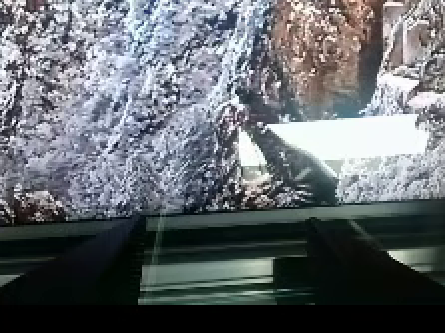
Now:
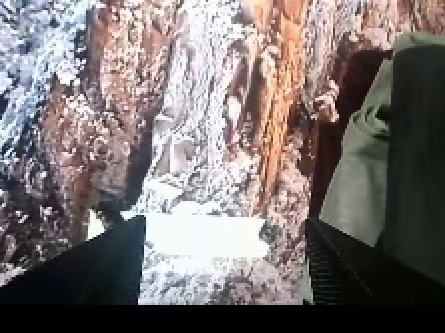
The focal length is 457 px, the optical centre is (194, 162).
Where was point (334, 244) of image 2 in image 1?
on the gripper
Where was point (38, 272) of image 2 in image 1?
on the gripper
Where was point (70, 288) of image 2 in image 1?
on the gripper
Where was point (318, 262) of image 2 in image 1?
on the gripper
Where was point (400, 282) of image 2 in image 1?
on the gripper
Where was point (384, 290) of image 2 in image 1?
on the gripper
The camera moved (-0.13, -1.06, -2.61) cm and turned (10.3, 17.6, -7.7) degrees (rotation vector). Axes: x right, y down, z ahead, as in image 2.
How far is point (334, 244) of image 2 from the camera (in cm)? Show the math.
Same point in image 1: it moves with the camera, so can't triangulate
Depth by eye: about 14.3 cm
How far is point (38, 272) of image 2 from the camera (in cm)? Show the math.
Same point in image 1: it moves with the camera, so can't triangulate
Depth by eye: about 11.6 cm
